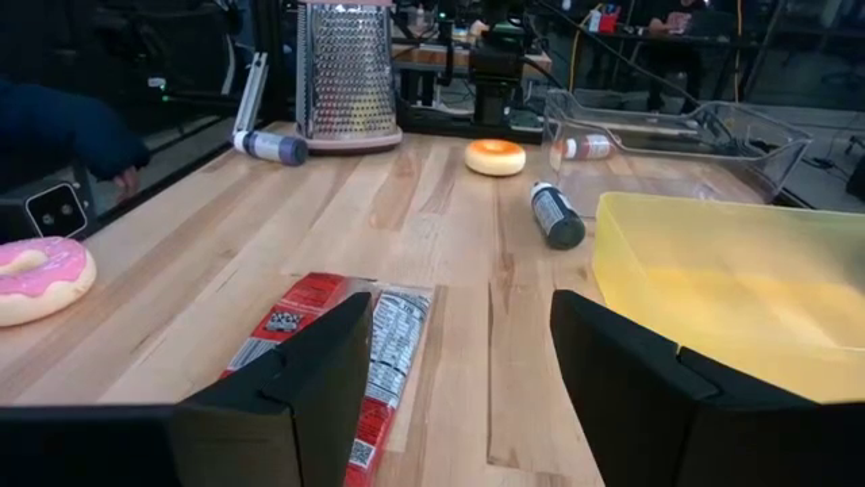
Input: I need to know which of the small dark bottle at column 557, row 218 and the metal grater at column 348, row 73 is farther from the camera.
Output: The metal grater
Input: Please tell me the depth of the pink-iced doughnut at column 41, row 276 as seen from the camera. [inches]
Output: 11.7 in
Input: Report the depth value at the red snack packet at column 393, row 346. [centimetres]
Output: 28.5 cm
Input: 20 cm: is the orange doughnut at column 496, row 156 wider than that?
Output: Nope
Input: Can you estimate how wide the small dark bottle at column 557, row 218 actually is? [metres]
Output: 0.036 m
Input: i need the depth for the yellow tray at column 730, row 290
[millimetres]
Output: 380 mm
